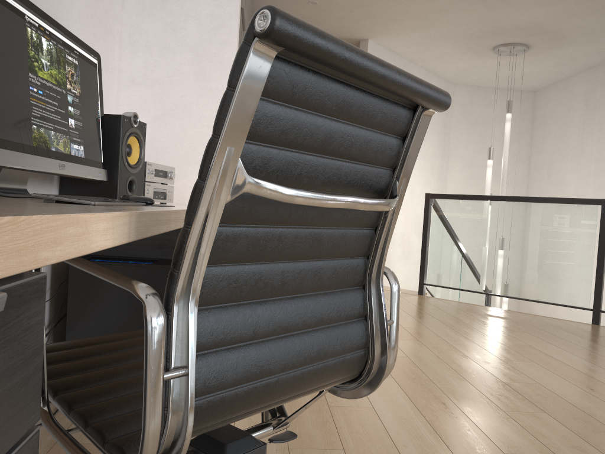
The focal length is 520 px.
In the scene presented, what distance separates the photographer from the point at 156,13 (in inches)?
108

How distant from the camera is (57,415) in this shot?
1817 millimetres

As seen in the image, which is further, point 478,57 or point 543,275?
point 478,57

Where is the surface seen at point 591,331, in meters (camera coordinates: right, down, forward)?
(2.14, 0.78, 3.87)

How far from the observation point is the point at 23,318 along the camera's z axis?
15.3 inches

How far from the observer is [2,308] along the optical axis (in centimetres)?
32

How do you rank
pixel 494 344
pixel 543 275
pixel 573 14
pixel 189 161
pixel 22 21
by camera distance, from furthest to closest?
1. pixel 573 14
2. pixel 543 275
3. pixel 494 344
4. pixel 189 161
5. pixel 22 21

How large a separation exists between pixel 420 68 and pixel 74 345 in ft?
21.3

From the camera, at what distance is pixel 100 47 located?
2.40m

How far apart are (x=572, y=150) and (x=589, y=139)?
13.6 inches

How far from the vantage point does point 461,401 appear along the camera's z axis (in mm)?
2220

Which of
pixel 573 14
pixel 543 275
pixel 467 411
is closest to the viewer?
pixel 467 411

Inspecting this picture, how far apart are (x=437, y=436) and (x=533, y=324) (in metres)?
2.52

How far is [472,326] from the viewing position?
3813 mm

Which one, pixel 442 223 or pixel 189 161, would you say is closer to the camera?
pixel 189 161

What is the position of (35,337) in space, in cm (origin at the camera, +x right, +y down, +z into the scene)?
(-21, 9, 41)

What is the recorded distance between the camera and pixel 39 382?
0.43 m

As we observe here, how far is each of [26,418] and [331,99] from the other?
21.4 inches

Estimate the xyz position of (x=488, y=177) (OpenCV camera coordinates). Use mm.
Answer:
(2068, -556, 5830)

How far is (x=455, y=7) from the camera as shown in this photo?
481 cm

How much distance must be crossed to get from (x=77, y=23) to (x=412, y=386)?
2095 millimetres

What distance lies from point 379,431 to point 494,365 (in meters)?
1.23

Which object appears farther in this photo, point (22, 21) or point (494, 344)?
point (494, 344)
